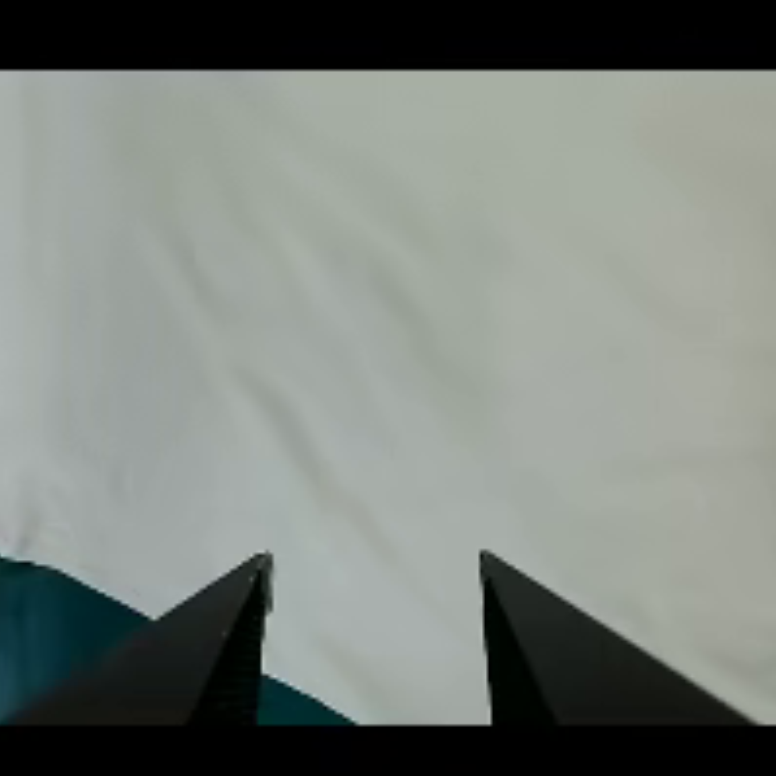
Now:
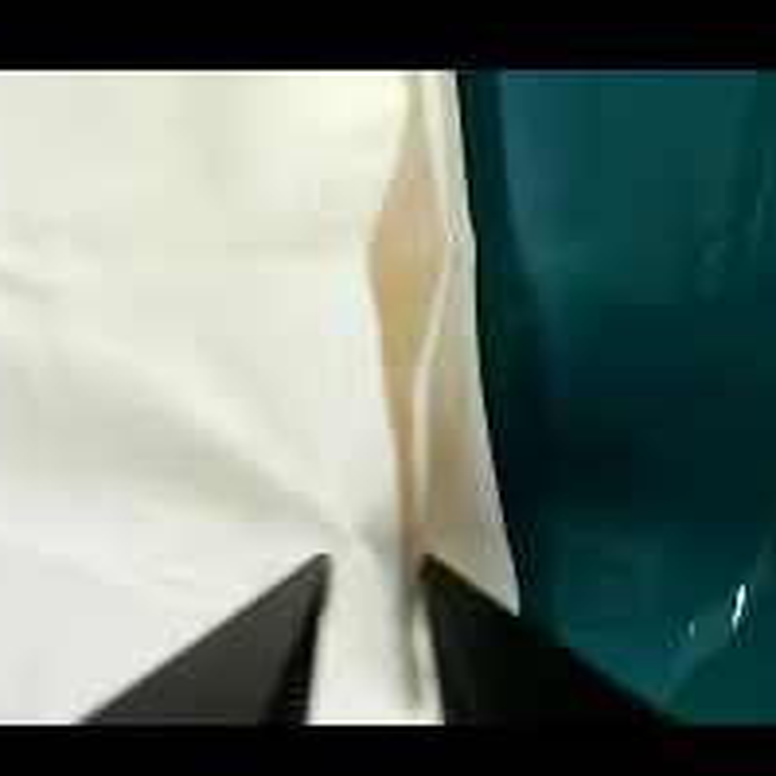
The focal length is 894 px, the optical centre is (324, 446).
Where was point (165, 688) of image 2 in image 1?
on the gripper
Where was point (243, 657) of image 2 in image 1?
on the gripper
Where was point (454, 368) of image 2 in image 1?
out of view
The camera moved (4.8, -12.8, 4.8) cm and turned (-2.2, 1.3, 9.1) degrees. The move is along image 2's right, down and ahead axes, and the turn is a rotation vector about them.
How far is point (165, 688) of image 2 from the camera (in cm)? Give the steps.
Same point in image 1: it moves with the camera, so can't triangulate
Depth by eye ≈ 11.2 cm
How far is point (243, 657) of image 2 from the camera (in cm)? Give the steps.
Same point in image 1: it moves with the camera, so can't triangulate
Depth by eye ≈ 12.1 cm
